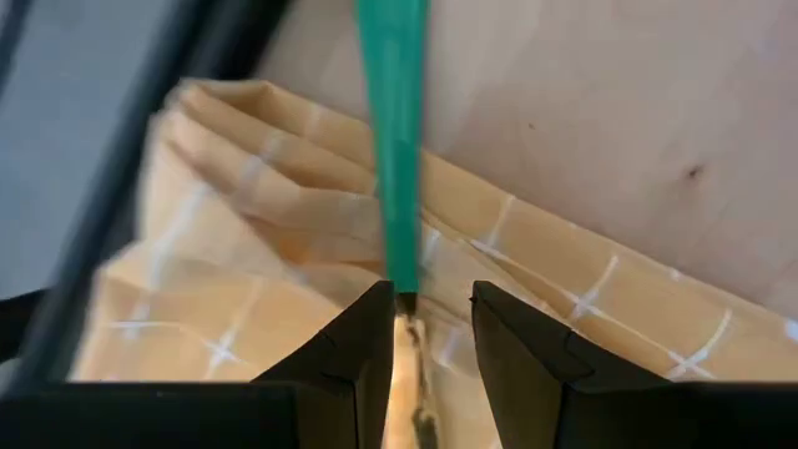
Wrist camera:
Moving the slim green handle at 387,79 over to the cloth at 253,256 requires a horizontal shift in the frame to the left.
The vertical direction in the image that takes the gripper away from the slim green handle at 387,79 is down.
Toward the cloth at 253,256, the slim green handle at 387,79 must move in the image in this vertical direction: down.
